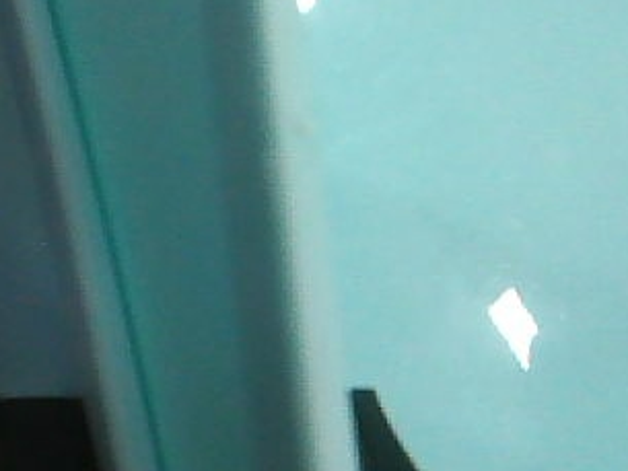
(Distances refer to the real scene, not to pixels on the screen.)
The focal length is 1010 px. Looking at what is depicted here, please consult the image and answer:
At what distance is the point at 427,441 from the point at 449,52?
0.078 metres

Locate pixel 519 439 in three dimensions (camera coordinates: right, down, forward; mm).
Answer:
(40, 40, 216)

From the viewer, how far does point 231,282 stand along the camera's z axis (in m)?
0.083

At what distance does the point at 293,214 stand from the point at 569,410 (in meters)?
0.157

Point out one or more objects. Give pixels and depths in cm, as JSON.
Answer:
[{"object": "teal panel", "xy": [552, 128], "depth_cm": 22.8}]

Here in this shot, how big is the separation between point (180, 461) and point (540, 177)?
0.486 feet

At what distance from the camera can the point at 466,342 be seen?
209mm

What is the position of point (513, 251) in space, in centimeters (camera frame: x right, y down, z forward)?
(4.0, 0.3, 21.7)

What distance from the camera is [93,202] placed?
3.88 inches

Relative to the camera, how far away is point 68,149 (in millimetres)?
100

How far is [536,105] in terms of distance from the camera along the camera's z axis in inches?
8.86

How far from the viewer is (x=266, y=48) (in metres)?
0.075

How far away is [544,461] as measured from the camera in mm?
219

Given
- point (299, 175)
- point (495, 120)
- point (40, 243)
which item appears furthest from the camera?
point (495, 120)

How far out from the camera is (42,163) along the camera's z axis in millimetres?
107

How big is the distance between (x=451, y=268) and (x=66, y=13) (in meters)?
0.125

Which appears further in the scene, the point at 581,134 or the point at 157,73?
the point at 581,134

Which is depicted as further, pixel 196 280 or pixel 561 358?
pixel 561 358
